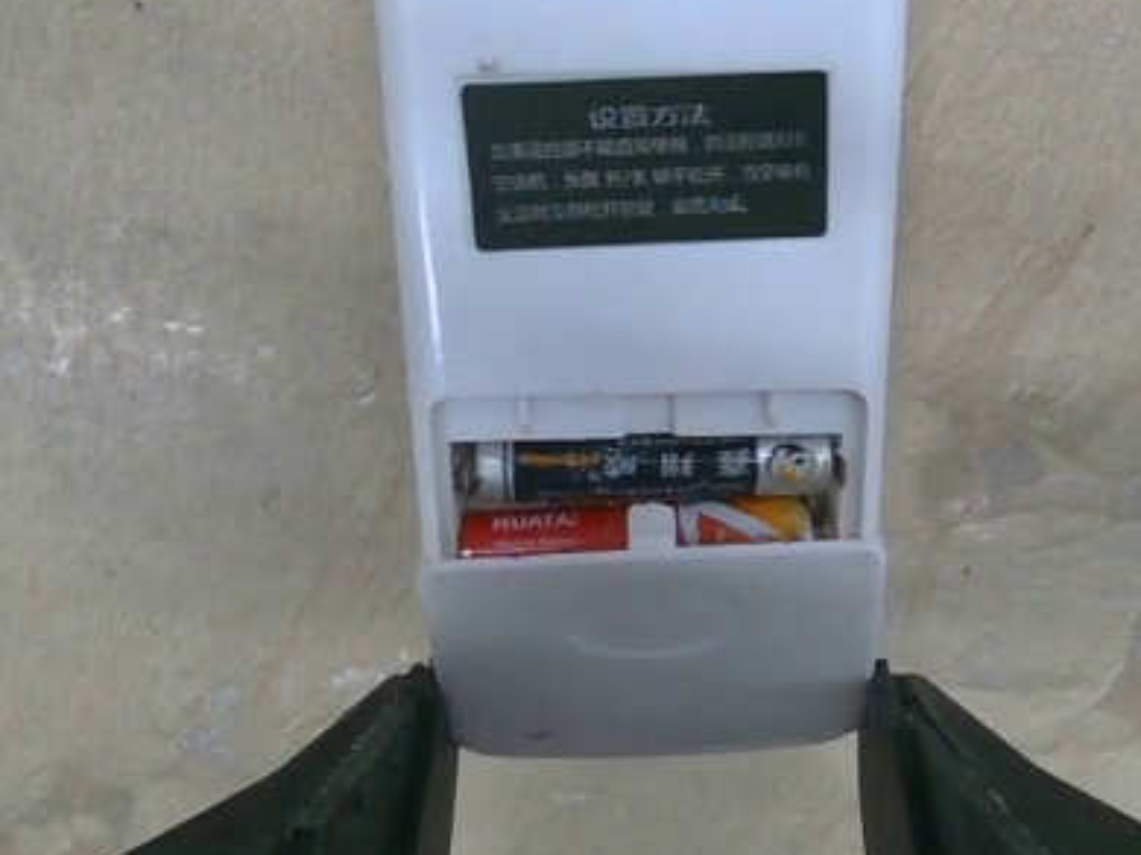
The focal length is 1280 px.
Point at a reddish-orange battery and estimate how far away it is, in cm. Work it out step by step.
Pixel: (504, 528)
Endpoints: (459, 533), (626, 526)
Span in pixels = sqrt((626 - 459)^2 + (533 - 526)^2) = 167 px
Physical span: about 1.9 cm
Depth = focal length * physical span / span in pixels = 1280 * 1.9 / 167 = 14.6 cm
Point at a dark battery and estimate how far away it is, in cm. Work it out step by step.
Pixel: (650, 464)
Endpoints: (454, 472), (837, 462)
Span in pixels = sqrt((837 - 454)^2 + (472 - 462)^2) = 383 px
Physical span: about 4.3 cm
Depth = focal length * physical span / span in pixels = 1280 * 4.3 / 383 = 14.4 cm
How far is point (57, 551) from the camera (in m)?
0.16
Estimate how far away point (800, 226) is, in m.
0.13
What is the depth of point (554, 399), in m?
0.14
